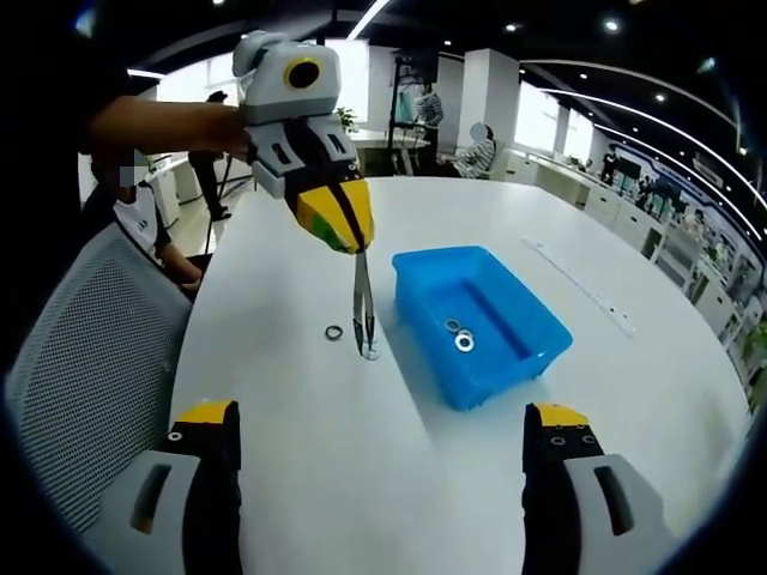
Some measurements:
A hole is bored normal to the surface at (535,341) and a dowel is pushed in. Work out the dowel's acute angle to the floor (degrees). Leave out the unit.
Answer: 9
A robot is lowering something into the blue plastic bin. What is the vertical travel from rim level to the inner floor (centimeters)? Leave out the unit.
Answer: 5.0
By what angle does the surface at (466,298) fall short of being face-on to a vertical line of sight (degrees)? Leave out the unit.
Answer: 3
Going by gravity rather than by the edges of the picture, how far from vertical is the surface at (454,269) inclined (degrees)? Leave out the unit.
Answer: 6
